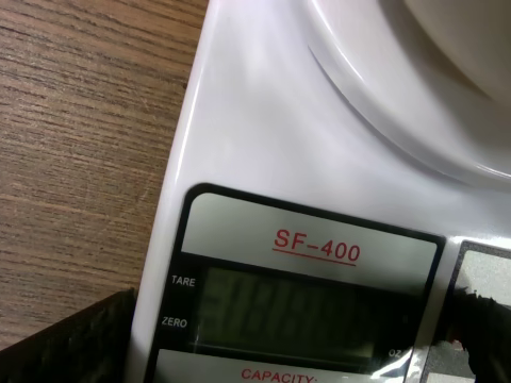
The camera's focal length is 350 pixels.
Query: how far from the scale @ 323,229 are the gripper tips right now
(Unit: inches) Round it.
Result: It measures 1 inch.
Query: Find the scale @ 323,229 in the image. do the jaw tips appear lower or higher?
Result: In the image, the jaw tips appear lower than the scale @ 323,229.
